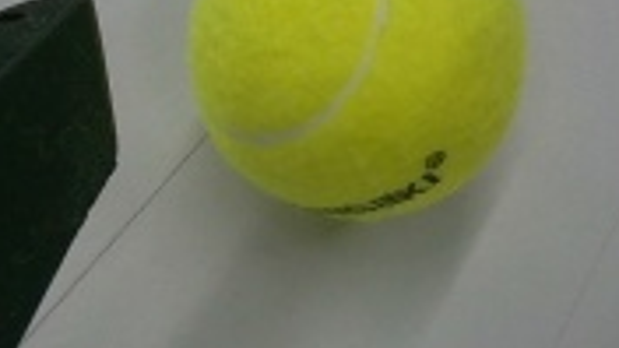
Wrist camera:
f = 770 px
Which of pixel x=40, y=216 and pixel x=325, y=335 is at the front, depth-wise?

Comparing how far pixel x=40, y=216 and pixel x=325, y=335 are from the camera, the nearer is pixel x=40, y=216.

From this vantage point, how far off is pixel x=455, y=72? Report lengths in mm.

The range from the camera to pixel x=455, y=72 is 127 millimetres.

please estimate depth for pixel x=617, y=128
Report lengths in mm.

In this image, the depth of pixel x=617, y=128 is roughly 194 millimetres.

depth from camera for pixel x=318, y=198
Report lengths in mm.

The z-distance from the camera to pixel x=318, y=198 is 142 millimetres.

Is pixel x=441, y=152 more in the foreground than pixel x=613, y=339?

Yep

